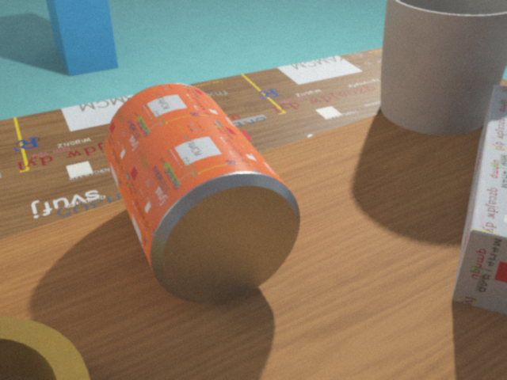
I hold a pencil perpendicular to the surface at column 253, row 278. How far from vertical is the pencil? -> Around 90 deg.
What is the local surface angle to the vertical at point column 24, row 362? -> Around 0 deg.
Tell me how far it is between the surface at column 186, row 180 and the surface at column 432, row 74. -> Around 0.224 meters.
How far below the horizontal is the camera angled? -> Around 35 deg.
